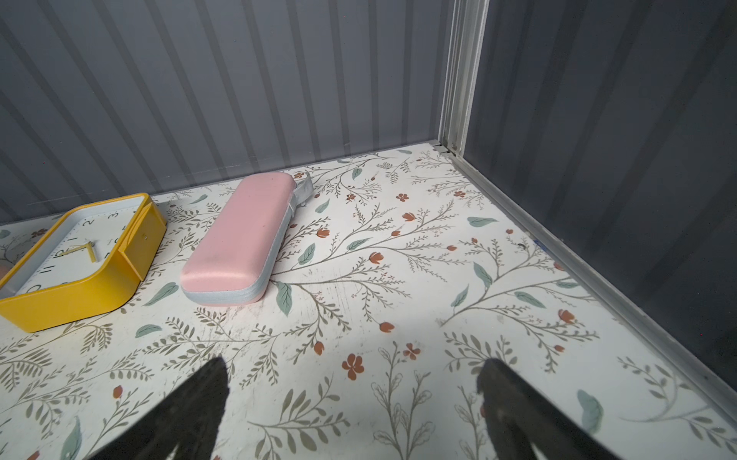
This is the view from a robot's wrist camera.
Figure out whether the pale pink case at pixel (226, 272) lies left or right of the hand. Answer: Left for the pale pink case at pixel (226, 272).
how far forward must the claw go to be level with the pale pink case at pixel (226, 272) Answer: Around 119 mm to go.
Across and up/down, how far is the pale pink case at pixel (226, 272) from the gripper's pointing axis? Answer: You'd move 115 mm to the left and 46 mm down.
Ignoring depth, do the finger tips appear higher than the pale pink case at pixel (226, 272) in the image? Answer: No.
